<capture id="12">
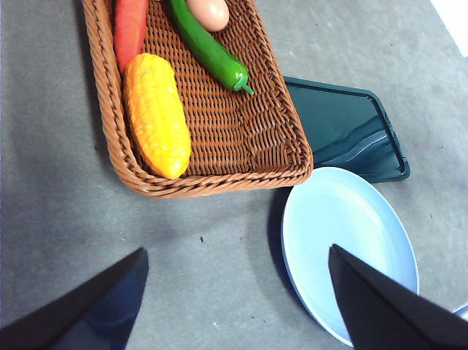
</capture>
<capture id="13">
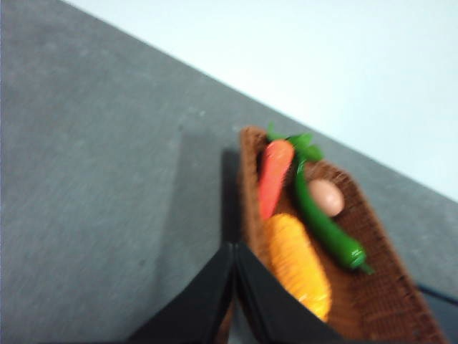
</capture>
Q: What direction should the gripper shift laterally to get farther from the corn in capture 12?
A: Right.
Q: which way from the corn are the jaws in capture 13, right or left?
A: Left.
